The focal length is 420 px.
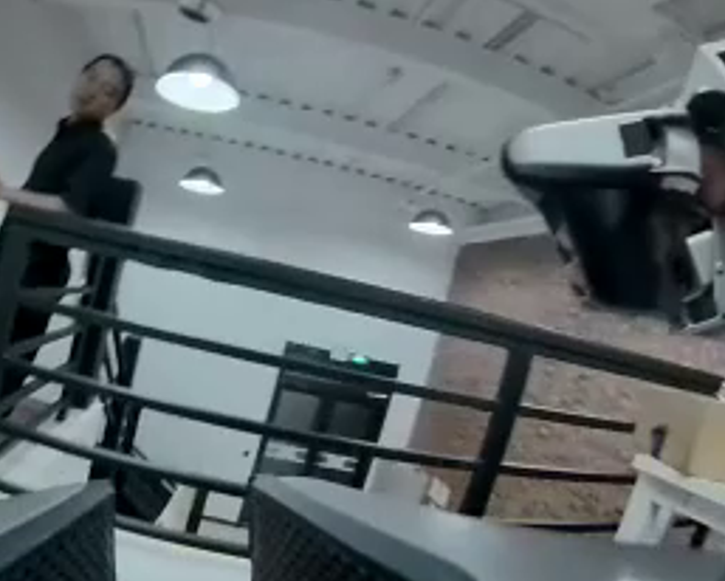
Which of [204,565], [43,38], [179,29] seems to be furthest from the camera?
[179,29]

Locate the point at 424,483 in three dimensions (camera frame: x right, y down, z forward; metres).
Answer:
(1.031, 2.792, 6.366)

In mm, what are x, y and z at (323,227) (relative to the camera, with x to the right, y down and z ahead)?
(-550, -930, 6344)

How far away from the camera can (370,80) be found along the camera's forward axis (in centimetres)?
391.0

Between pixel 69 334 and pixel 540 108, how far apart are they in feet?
11.708

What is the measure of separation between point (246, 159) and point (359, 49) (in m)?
3.411

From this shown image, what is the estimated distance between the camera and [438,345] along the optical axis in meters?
7.236

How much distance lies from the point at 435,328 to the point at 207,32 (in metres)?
3.389

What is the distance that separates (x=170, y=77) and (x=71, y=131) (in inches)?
49.28

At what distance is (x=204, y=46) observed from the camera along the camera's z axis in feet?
11.199

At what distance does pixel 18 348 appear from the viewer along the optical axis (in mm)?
931

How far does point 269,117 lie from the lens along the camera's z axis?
14.753 feet

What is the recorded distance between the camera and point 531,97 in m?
3.279

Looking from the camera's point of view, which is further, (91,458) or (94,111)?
(94,111)

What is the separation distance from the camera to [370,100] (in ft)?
14.078

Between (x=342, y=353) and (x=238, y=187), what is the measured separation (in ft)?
9.572

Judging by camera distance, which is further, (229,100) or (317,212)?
(317,212)

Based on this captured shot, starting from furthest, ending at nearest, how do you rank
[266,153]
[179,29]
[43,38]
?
1. [266,153]
2. [179,29]
3. [43,38]

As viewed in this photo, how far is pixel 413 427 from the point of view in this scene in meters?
7.278

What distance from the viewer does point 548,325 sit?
211.87 inches

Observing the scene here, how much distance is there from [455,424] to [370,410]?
4.668ft

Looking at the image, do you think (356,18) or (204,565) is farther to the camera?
(356,18)

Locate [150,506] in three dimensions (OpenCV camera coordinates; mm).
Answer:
(-2470, 2852, 4653)
